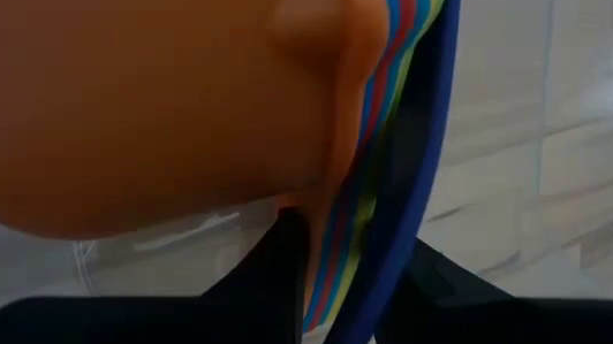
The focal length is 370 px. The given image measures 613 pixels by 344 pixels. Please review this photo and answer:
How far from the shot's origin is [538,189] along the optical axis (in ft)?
0.62

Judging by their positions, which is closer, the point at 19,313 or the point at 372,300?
the point at 19,313

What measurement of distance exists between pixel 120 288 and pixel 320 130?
0.09 m

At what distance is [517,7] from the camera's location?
157 millimetres

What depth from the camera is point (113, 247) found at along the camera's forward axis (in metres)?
0.11

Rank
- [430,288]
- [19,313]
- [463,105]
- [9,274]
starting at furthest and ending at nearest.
[463,105] > [9,274] > [430,288] > [19,313]

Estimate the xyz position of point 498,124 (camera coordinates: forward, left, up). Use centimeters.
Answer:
(16.8, -8.7, 2.1)

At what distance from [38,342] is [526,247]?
0.21 metres

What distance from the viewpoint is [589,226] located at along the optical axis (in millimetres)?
214

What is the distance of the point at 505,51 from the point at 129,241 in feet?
0.54

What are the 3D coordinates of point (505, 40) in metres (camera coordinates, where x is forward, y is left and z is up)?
(0.159, -0.086, 0.057)

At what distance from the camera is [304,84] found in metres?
0.07

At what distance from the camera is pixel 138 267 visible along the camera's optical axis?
11.8 centimetres

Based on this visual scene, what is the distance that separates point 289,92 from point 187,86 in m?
0.02

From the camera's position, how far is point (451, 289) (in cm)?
6.3

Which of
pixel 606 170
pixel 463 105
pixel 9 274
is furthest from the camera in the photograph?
pixel 606 170

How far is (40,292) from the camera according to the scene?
0.357 feet

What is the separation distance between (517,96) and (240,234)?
0.452ft

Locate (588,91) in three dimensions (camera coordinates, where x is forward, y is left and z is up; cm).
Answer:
(18.7, -14.3, 4.1)

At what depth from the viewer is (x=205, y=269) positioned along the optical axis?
128 mm

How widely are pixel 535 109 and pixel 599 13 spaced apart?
5.9cm

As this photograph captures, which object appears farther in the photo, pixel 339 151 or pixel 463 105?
pixel 463 105

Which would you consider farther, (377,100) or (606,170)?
(606,170)
